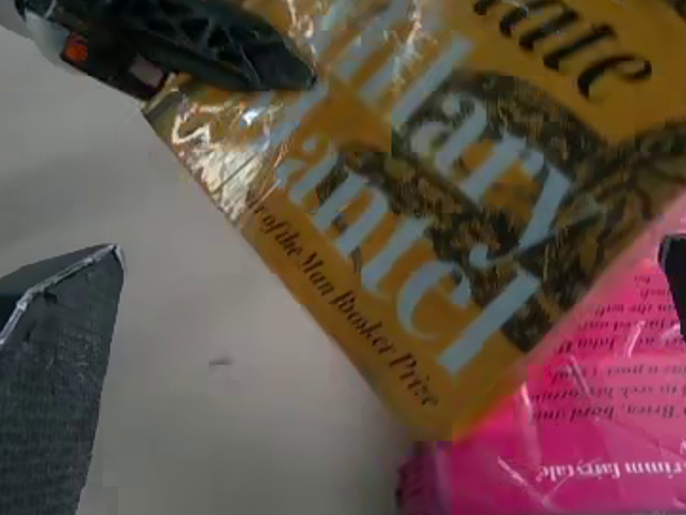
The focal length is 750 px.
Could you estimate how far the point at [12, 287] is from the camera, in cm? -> It's 7.7 cm away.
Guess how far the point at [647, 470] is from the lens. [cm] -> Close to 20.8 cm.
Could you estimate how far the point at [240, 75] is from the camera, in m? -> 0.241 m, roughly.
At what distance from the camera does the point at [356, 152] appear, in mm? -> 223 mm from the camera.
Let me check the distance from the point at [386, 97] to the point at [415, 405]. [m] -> Estimated: 0.088 m.
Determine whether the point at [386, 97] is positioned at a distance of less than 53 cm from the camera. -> Yes.
